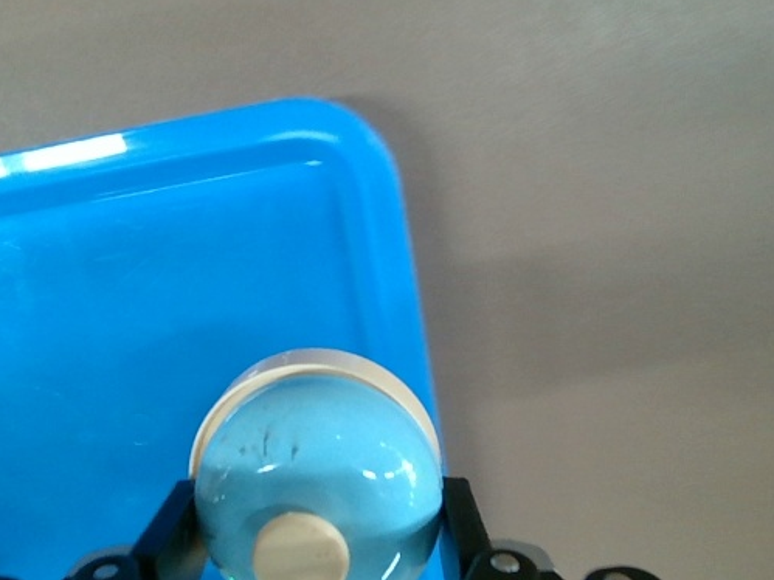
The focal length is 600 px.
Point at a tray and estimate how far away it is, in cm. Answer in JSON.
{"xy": [95, 315], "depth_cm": 26.8}
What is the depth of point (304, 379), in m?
0.133
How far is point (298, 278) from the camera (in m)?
0.258
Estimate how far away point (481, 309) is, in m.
0.261
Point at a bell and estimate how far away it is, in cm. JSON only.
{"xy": [318, 455], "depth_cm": 12.0}
